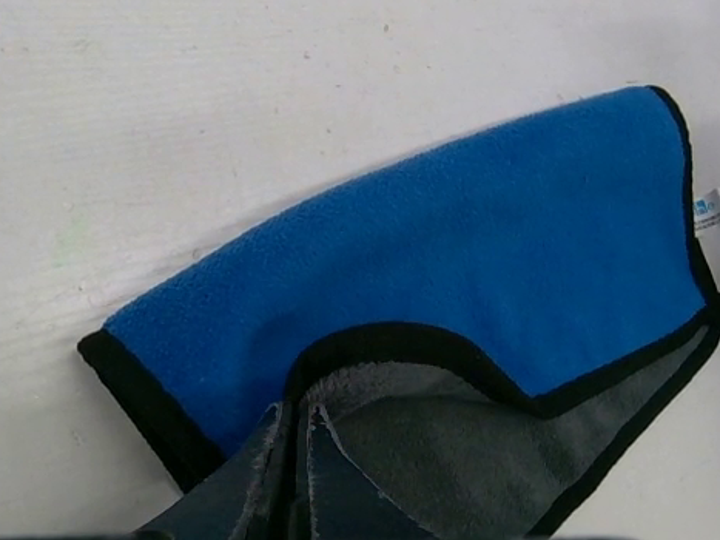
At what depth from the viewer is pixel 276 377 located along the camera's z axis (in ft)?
0.611

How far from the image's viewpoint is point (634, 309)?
0.933 feet

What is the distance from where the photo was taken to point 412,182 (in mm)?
225

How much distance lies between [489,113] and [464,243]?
7.9 centimetres

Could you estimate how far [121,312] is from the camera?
0.562ft

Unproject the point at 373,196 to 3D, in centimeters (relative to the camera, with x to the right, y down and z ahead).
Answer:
(0.5, -2.6, 21.6)

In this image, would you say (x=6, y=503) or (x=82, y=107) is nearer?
(x=6, y=503)

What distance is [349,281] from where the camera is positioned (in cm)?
20.5

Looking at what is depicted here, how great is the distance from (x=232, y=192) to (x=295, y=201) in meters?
0.024

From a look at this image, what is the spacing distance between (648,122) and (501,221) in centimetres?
11.0

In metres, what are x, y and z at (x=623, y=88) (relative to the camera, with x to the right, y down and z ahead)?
(0.130, -0.089, 0.310)

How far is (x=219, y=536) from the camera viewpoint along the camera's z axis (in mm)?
70

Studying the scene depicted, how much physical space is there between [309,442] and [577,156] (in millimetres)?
209

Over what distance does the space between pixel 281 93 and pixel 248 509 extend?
180mm

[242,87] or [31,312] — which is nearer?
[31,312]

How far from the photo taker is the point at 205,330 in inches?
6.97

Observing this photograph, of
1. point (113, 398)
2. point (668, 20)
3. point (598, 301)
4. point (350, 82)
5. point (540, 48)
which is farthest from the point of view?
point (668, 20)

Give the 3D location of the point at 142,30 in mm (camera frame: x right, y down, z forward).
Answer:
(-75, -82, 209)

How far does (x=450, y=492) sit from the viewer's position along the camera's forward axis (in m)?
0.218

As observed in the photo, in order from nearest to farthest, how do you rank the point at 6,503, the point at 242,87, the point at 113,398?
the point at 6,503 → the point at 113,398 → the point at 242,87

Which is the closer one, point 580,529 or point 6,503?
point 6,503

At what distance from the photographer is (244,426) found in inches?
7.00

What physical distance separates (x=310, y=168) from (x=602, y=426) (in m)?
0.169
